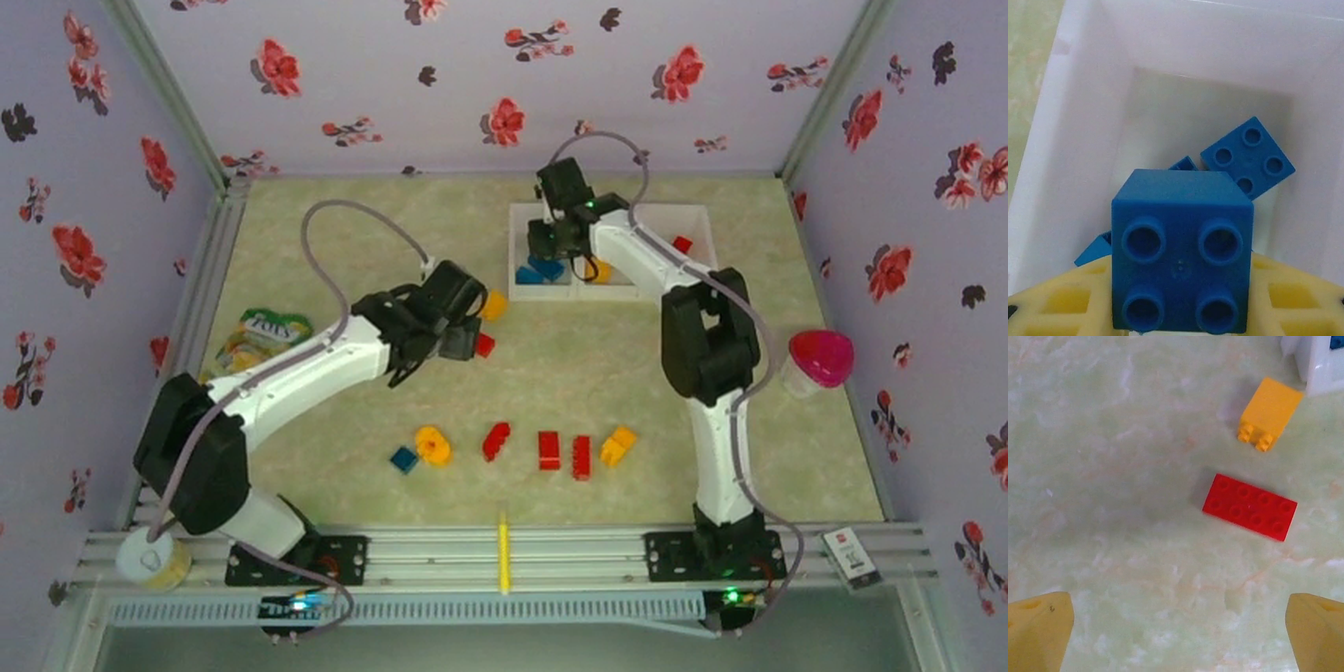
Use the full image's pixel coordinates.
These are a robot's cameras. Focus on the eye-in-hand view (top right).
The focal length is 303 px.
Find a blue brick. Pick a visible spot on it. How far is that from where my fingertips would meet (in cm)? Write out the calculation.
Where the fingertips would meet: pixel (1178, 268), depth ≈ 9.3 cm
Blue brick: pixel (1183, 250), depth ≈ 6.9 cm
Forward = object depth - fingertip depth = 6.9 - 9.3 = -2.4 cm
Right of the fingertips ≈ 0.1 cm
Down from the fingertips ≈ -1.3 cm
Straight-line distance = √(forward² + right² + down²) = √((-2.4)² + 0.1² + (-1.3)²) = 2.7 cm
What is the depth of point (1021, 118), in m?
0.200
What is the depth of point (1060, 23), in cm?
11.8
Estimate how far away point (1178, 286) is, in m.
0.070
